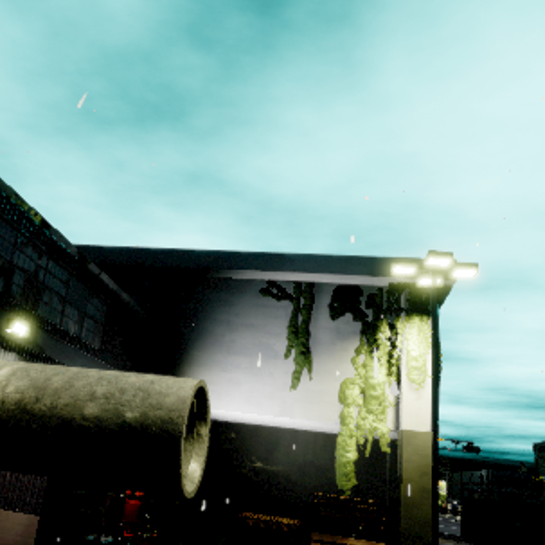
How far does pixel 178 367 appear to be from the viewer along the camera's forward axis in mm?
20997

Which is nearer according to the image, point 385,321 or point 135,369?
point 135,369

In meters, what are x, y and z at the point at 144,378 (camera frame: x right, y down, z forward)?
(-1.20, 1.00, 5.25)

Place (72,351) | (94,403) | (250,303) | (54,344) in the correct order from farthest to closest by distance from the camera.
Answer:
(250,303) → (72,351) → (54,344) → (94,403)

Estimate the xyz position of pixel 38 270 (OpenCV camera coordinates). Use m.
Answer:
(-5.31, -0.01, 12.45)

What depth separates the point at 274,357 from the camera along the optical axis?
20.8 metres

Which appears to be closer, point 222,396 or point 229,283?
point 222,396

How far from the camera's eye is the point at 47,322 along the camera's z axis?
499 inches

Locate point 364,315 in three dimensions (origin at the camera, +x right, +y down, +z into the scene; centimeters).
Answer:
(313, 158, 2099)

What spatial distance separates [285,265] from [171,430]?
639 inches

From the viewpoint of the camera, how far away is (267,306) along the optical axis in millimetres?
21495

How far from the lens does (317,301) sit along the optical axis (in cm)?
2139

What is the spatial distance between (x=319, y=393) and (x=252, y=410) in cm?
239

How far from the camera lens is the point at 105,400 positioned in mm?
4992

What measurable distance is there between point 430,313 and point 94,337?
11.3 m

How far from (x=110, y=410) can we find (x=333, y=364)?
16136mm

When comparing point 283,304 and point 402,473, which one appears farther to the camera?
point 283,304

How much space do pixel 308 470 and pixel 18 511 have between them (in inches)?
509

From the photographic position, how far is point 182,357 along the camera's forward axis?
69.3 feet

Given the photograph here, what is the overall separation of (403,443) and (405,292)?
5.05 metres

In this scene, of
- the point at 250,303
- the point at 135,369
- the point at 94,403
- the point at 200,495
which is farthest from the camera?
the point at 200,495

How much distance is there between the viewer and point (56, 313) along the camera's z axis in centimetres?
1338

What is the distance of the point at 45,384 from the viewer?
514 centimetres
